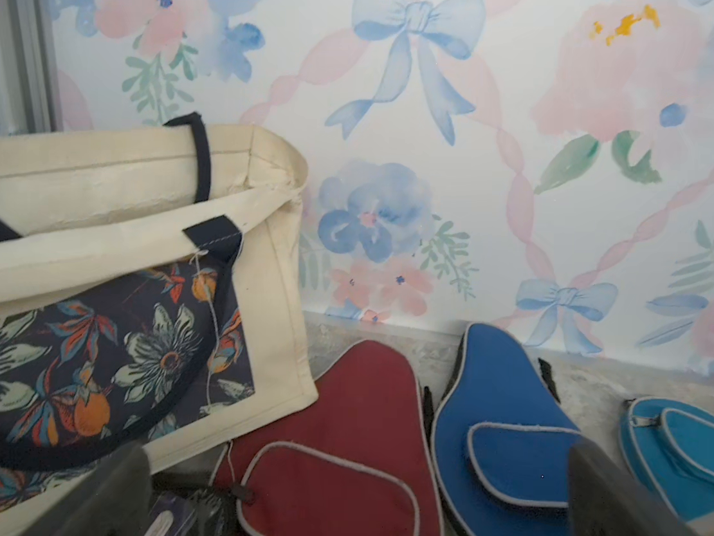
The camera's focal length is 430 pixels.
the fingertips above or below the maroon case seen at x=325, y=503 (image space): above
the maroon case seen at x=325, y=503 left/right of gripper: left
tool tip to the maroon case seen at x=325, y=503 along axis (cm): 15
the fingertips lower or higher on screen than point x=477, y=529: higher
